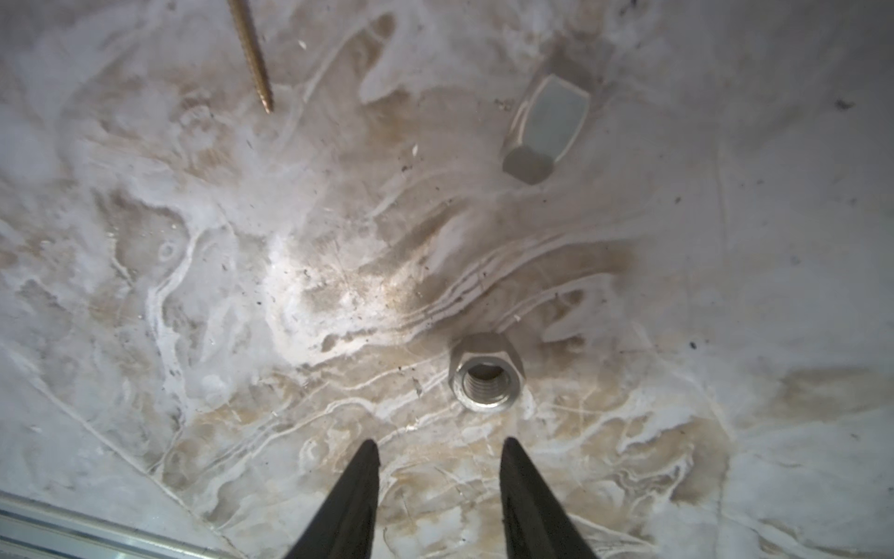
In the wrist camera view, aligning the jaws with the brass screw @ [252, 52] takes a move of 52 millimeters to the left and 101 millimeters up.
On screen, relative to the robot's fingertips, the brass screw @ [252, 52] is higher.
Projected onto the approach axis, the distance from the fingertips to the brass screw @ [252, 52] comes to 46 millimeters.
